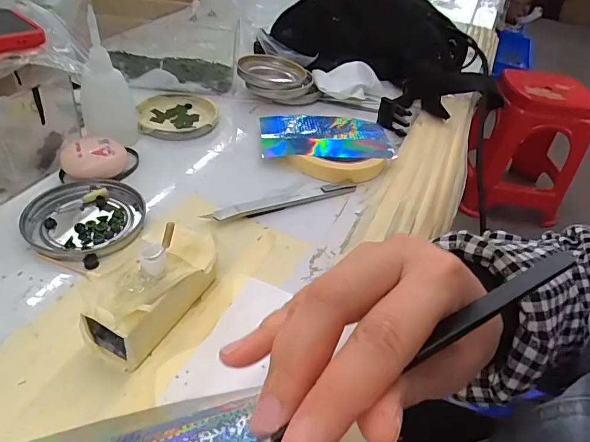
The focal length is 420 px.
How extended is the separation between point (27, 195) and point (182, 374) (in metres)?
0.200

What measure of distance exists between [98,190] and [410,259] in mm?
254

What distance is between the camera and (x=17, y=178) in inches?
12.57

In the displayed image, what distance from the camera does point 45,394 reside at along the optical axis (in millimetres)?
211

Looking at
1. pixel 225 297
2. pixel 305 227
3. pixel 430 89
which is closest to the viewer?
pixel 225 297

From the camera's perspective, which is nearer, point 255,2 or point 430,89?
point 430,89

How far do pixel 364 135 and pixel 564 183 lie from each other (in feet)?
4.835

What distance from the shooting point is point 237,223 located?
1.053 ft

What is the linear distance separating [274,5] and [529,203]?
122.0 centimetres

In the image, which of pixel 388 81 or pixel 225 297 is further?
pixel 388 81

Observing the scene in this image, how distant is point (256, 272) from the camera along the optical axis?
28.6 centimetres

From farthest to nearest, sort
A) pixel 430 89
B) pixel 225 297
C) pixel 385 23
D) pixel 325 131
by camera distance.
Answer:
pixel 385 23, pixel 430 89, pixel 325 131, pixel 225 297

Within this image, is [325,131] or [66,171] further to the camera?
[325,131]

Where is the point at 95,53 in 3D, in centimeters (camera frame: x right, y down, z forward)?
(-16.0, -13.4, 33.7)

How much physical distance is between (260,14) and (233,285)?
2.637ft

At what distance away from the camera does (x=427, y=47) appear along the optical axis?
1.926 feet

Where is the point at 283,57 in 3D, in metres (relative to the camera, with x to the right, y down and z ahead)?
(-0.014, -0.195, 0.504)

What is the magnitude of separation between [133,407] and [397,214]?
0.231m

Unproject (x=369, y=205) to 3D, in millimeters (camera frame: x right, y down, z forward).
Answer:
(62, -13, 353)

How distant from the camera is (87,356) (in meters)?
0.229

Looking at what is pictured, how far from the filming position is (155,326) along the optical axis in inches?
8.76

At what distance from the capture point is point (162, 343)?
240 mm

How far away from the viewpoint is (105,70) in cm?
34.7
